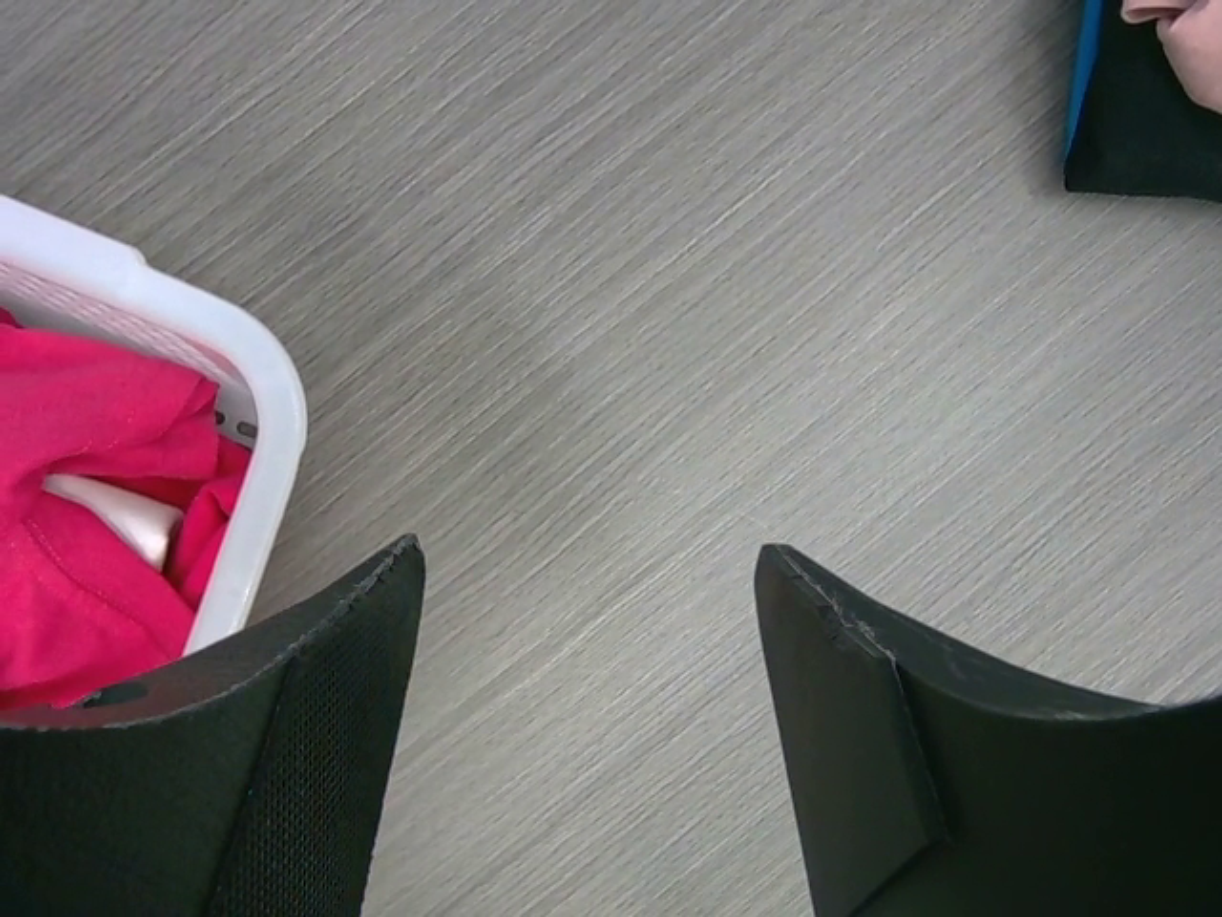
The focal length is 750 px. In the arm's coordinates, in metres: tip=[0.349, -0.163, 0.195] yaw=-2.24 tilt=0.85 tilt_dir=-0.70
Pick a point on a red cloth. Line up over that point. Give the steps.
Red cloth: at (90, 619)
Going straight down, the gripper lands at: (584, 492)
Gap right in the image ≈ -0.171 m
Gap up in the image ≈ -0.040 m
Image right, in the arm's axes = (cos(yaw), sin(yaw)) = (cos(-2.24), sin(-2.24)) = (-0.620, -0.784)
Image up, in the arm's axes = (-sin(yaw), cos(yaw)) = (0.784, -0.620)
Move = gap right × image right + gap up × image up = -0.171 × (-0.620, -0.784) + (-0.040) × (0.784, -0.620) = (0.075, 0.159) m
Target = tip + move = (0.349, -0.163) + (0.075, 0.159) = (0.424, -0.004) m
Distance to move = √(0.075² + 0.159²) = 0.176 m
Lined up already (within 0.02 m)? 0.176 ≥ 0.02, so no
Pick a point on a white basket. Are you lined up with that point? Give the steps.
White basket: at (69, 277)
Going straight down, the gripper lands at: (584, 492)
Gap right in the image ≈ -0.147 m
Gap up in the image ≈ 0.067 m
Image right, in the arm's axes = (cos(yaw), sin(yaw)) = (cos(-2.24), sin(-2.24)) = (-0.620, -0.784)
Image up, in the arm's axes = (-sin(yaw), cos(yaw)) = (0.784, -0.620)
Move = gap right × image right + gap up × image up = -0.147 × (-0.620, -0.784) + 0.067 × (0.784, -0.620) = (0.144, 0.074) m
Target = tip + move = (0.349, -0.163) + (0.144, 0.074) = (0.493, -0.089) m
Distance to move = √(0.144² + 0.074²) = 0.162 m
Lined up (within 0.02 m)? 0.162 ≥ 0.02, so no
